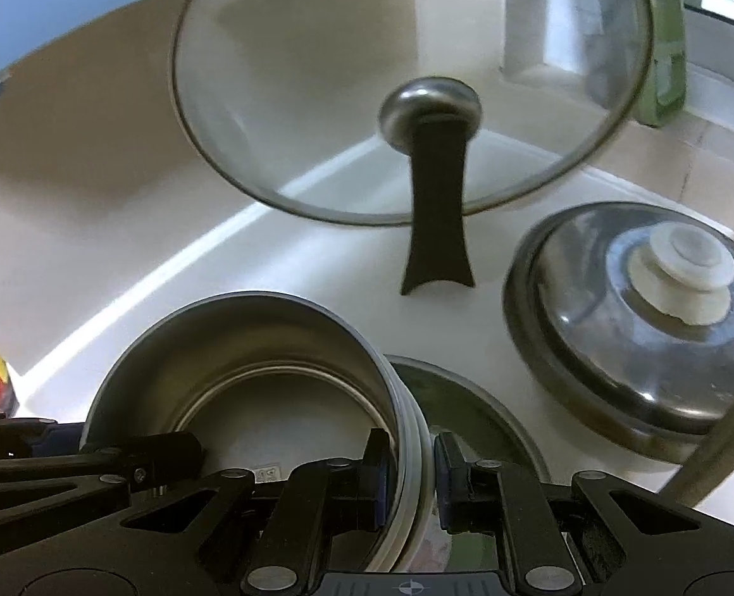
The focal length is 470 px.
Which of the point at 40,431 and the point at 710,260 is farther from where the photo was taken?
the point at 710,260

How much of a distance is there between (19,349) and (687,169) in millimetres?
547

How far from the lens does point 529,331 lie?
0.227 meters

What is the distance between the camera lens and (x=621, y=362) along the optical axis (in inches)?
7.80

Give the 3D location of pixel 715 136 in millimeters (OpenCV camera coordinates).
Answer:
(305, -150, 317)

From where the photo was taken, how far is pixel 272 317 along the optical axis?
0.151 metres

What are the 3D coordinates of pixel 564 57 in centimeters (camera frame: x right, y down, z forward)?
(19.0, -24.2, 39.5)

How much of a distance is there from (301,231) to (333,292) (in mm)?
77

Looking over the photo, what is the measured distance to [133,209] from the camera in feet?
1.025

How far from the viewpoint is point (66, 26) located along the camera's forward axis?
0.161 metres

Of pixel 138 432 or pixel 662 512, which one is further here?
pixel 138 432

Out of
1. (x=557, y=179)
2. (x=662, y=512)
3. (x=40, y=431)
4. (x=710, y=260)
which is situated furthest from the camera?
(x=557, y=179)

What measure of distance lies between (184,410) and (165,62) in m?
0.245

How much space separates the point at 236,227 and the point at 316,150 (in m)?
0.106

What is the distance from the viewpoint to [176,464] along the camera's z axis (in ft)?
0.450

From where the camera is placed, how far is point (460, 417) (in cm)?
26.4

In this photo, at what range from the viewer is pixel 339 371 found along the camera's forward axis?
0.161m

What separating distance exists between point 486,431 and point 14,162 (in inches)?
13.14

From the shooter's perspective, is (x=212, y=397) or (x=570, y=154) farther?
(x=570, y=154)

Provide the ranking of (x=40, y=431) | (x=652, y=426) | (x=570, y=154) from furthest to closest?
1. (x=570, y=154)
2. (x=652, y=426)
3. (x=40, y=431)

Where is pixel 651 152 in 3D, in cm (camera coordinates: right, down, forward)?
(24.1, -12.9, 33.8)

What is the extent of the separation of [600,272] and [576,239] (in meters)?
0.031

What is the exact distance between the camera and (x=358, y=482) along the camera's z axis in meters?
0.093
